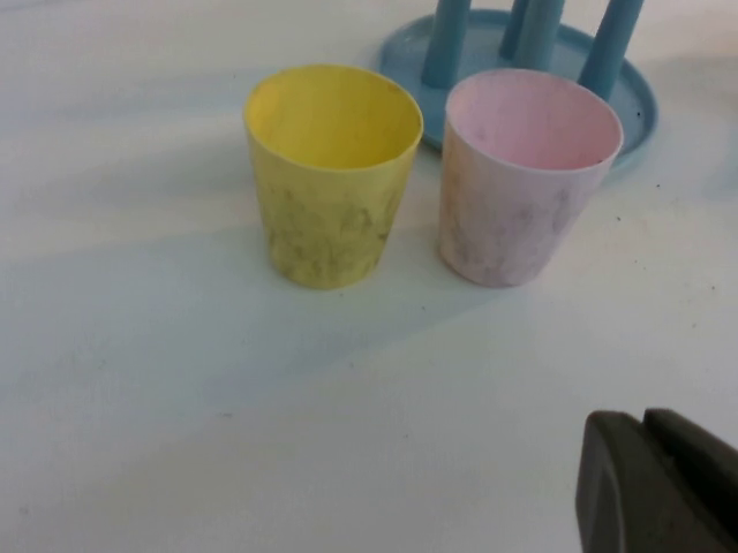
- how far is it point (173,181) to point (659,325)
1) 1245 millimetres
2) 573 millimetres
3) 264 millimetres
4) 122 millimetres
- 3)
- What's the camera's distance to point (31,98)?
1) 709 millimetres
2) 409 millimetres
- 2)
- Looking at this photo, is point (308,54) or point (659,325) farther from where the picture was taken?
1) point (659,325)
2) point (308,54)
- 2)
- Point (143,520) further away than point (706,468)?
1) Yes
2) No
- 1)
